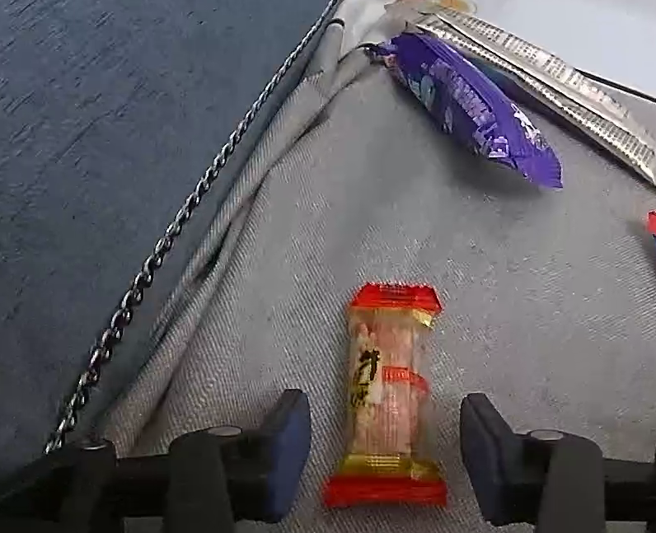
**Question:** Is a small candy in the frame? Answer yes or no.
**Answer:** Yes

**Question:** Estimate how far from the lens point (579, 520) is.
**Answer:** Roughly 2.8 in

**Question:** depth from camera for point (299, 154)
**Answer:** Roughly 9.4 in

